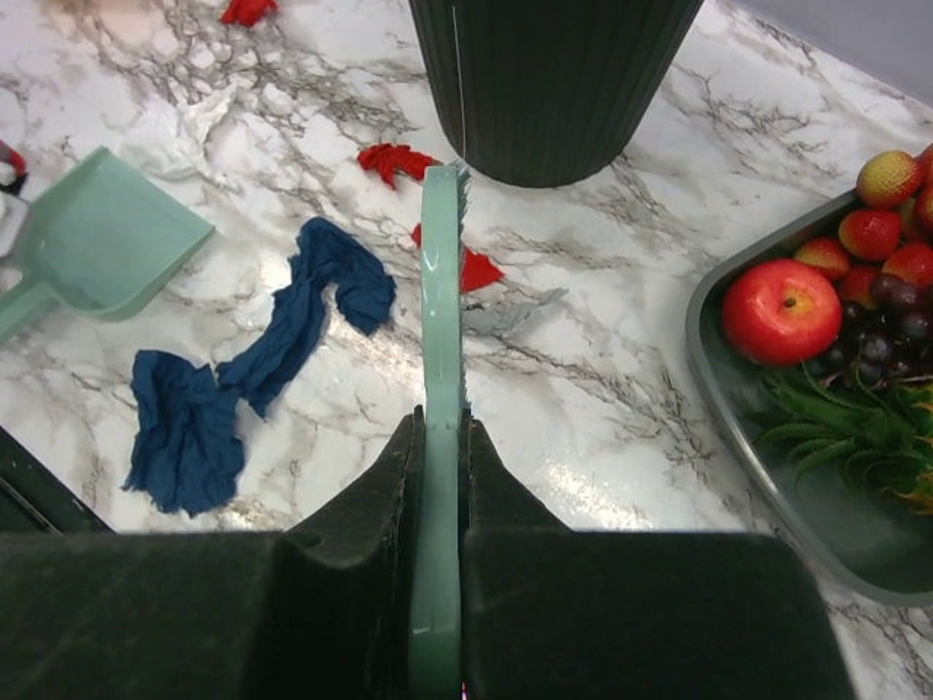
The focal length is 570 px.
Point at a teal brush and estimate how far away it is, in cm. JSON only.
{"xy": [448, 190], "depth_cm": 15.4}
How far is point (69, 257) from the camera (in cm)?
49.7
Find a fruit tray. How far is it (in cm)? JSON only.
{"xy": [869, 540], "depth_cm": 41.0}
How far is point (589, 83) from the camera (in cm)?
35.8
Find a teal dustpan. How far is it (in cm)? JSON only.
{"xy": [102, 241], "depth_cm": 50.1}
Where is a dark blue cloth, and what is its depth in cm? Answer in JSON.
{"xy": [190, 458], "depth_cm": 44.1}
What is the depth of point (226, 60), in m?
0.543
